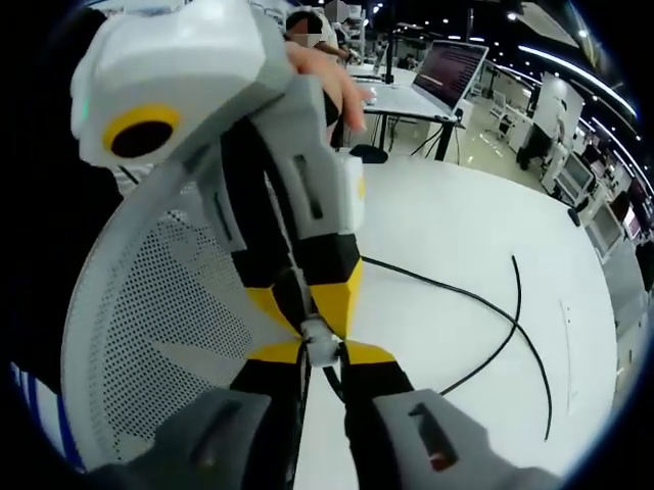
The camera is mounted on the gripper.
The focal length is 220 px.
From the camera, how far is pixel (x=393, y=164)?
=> 19.9 in
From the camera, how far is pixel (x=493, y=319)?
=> 10.5 in
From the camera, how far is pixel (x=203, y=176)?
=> 3.5 in
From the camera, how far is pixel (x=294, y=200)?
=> 3.2 in
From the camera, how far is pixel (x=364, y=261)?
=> 13.2 in
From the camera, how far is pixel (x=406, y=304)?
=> 11.5 in
